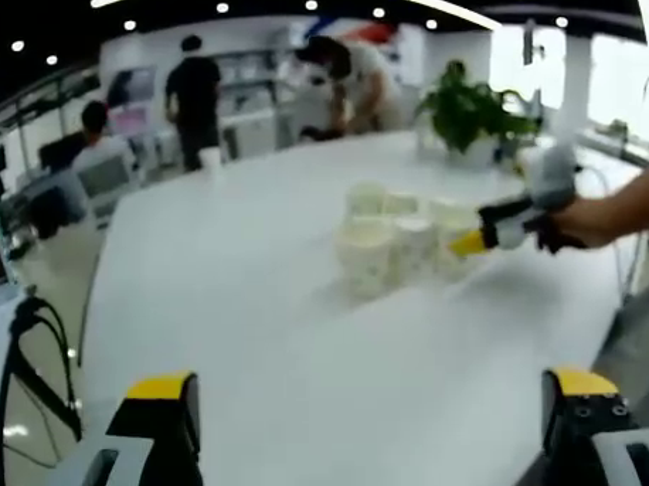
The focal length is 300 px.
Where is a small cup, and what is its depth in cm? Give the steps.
Pixel: (367, 196)
Edges: (346, 200), (383, 200)
Apparent size = 383 − 346 = 37 px
True size ≈ 6.2 cm
Distance = focal length × true size / apparent size = 300 × 6.2 / 37 = 50.3 cm
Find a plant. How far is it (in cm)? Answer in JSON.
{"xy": [468, 111], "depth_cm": 79.8}
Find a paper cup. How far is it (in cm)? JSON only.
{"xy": [414, 233], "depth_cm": 37.6}
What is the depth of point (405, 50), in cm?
596.0
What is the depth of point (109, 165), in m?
1.538
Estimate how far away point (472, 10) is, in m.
4.327
